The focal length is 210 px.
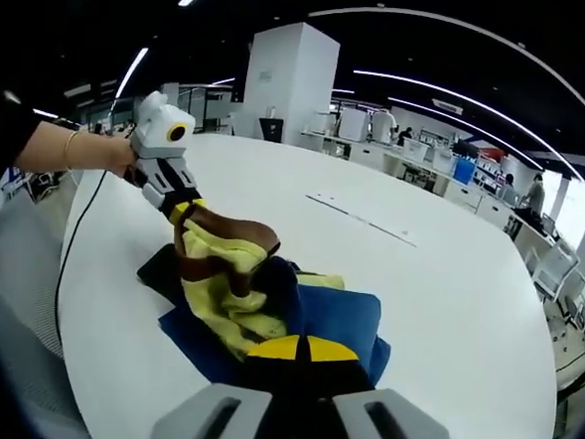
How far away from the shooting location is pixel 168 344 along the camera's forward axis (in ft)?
0.503

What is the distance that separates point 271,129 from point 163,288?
8.759ft

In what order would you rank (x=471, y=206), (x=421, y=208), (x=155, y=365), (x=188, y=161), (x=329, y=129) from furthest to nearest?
(x=329, y=129) > (x=471, y=206) > (x=188, y=161) > (x=421, y=208) > (x=155, y=365)

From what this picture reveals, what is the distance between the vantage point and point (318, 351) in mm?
86

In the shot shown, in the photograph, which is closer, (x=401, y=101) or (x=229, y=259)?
(x=229, y=259)

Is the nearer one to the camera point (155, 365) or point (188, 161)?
point (155, 365)

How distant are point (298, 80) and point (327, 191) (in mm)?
2566

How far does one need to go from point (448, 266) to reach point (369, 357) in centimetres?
29.9

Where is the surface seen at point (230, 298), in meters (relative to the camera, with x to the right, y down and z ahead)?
(-0.044, 0.055, 0.137)

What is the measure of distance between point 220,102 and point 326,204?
6.505 m

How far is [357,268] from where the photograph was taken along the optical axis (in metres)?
0.296

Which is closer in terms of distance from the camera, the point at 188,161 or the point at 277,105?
the point at 188,161

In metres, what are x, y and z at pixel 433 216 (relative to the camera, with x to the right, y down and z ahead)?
(0.438, -0.021, 0.547)

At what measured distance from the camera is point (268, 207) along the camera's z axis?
1.459 feet

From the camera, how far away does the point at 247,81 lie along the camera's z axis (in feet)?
9.010

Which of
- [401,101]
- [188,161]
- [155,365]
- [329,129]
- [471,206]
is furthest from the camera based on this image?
[401,101]

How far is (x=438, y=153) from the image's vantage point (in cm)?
177.8

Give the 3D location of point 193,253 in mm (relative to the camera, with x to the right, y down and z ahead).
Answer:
(-74, 24, 142)

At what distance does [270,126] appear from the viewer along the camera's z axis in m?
2.533

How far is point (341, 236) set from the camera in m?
0.372

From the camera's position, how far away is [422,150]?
1.815 m

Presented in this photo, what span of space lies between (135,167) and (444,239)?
627 mm

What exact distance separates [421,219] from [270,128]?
96.09 inches
